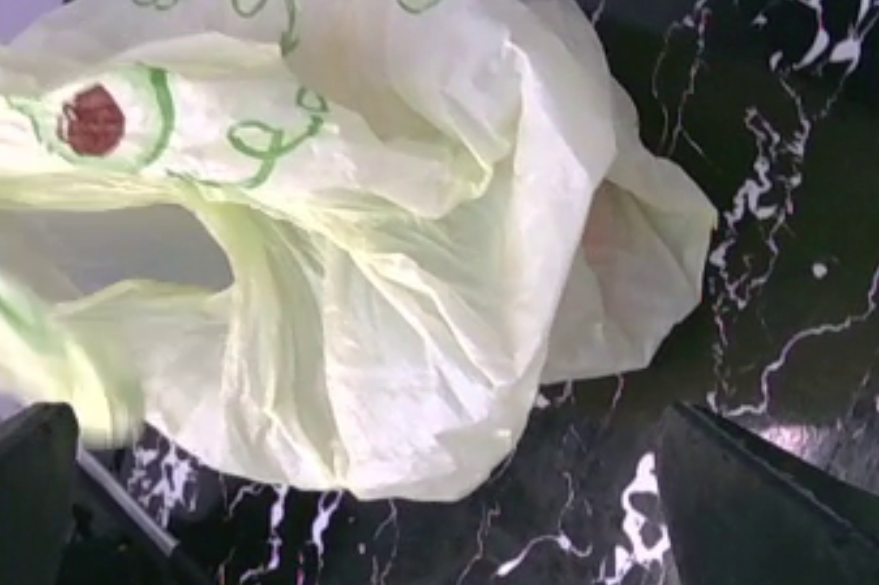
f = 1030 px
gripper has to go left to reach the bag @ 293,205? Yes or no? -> Yes.
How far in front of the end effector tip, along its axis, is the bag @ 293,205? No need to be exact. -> 9 centimetres.
